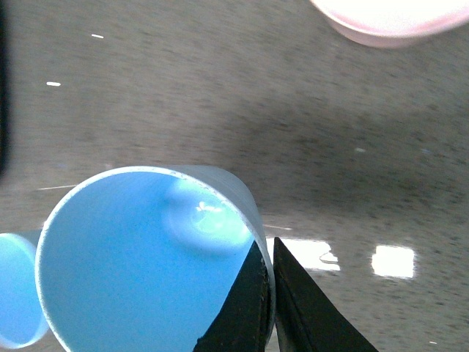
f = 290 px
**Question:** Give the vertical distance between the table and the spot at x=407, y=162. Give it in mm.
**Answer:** 0

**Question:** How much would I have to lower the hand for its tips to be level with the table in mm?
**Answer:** 116

